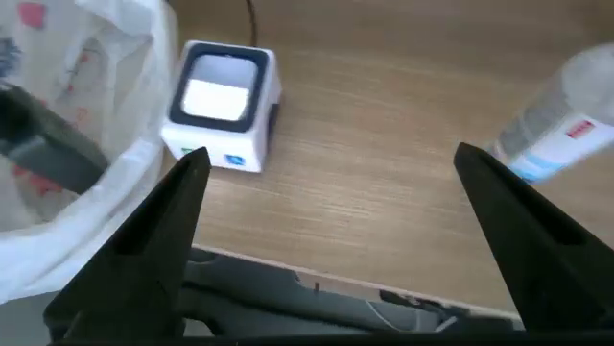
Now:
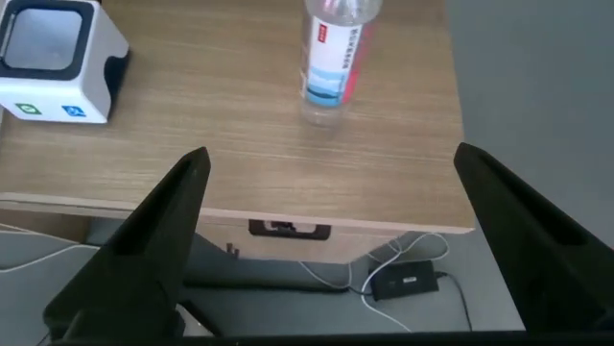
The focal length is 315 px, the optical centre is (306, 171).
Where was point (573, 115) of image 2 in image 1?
out of view
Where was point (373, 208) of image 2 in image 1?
hidden
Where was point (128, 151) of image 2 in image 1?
[278, 205]
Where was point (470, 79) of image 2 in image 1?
hidden
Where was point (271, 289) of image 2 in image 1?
[336, 325]
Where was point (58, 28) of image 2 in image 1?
[232, 75]
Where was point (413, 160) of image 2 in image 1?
hidden
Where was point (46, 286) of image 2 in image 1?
hidden
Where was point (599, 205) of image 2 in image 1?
out of view
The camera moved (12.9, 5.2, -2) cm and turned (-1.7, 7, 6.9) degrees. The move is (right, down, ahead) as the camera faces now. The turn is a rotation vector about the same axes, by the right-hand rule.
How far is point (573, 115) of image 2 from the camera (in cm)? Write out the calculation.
Same point in image 1: out of view, so can't triangulate
Depth by eye ≈ 130.7 cm
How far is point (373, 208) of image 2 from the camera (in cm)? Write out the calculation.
Same point in image 1: hidden, so can't triangulate
Depth by eye ≈ 33.6 cm
